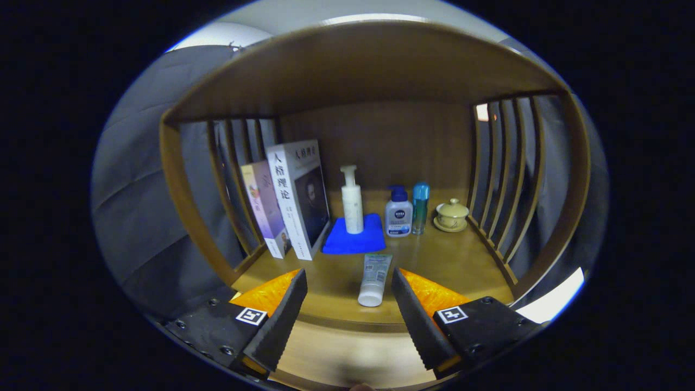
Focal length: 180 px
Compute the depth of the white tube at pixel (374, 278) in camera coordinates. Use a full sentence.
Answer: The scene depth at the white tube at pixel (374, 278) is 24.5 cm.
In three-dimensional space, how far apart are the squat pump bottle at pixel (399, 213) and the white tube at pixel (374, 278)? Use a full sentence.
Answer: Taking depth into account, the squat pump bottle at pixel (399, 213) and the white tube at pixel (374, 278) are 17.5 cm apart.
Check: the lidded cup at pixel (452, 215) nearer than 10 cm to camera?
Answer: no
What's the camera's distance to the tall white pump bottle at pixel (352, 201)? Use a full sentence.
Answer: The distance from the camera to the tall white pump bottle at pixel (352, 201) is 39.5 cm.
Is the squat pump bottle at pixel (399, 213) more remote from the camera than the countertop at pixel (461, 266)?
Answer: yes
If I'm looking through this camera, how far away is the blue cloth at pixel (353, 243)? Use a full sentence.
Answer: From the look of it, the blue cloth at pixel (353, 243) is 37.8 cm from the camera.
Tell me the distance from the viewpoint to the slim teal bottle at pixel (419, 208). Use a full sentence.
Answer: From the lens, the slim teal bottle at pixel (419, 208) is about 35.7 cm away.
